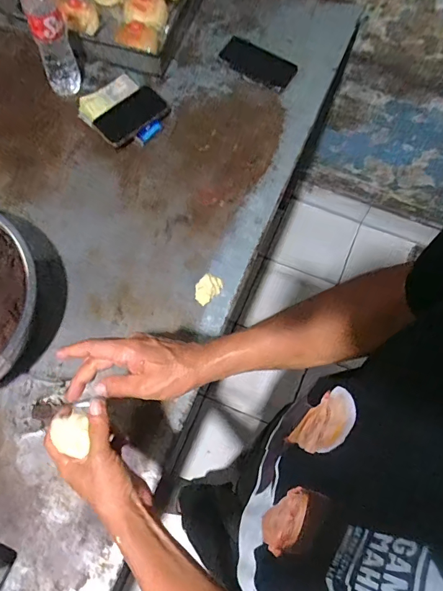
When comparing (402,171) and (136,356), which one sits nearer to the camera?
(136,356)

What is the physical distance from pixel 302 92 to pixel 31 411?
859 mm

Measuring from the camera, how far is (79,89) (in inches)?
38.23

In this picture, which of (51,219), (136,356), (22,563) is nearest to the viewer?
(136,356)

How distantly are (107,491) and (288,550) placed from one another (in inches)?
7.98

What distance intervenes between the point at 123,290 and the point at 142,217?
15.6 centimetres

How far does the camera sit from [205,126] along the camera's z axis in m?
0.901

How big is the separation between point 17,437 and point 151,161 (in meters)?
0.590

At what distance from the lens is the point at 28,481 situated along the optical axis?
0.598 metres

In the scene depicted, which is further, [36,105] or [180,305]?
[36,105]

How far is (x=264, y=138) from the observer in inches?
35.84

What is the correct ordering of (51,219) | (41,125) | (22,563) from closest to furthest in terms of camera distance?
(22,563), (51,219), (41,125)

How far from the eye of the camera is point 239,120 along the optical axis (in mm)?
899

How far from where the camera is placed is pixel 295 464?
336 mm

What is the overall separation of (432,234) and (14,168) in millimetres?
1365

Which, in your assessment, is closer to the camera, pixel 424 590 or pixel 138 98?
pixel 424 590

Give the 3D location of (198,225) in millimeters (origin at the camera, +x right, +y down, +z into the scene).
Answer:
(-48, -124, 802)

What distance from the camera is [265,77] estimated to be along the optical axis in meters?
1.042

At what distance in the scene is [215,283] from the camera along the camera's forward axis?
75.0cm

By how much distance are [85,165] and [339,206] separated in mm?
1028

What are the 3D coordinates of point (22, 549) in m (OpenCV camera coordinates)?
(-0.307, 0.389, 0.552)

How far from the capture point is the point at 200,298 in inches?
29.23

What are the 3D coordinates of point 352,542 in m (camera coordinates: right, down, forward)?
(0.078, 0.148, 0.228)
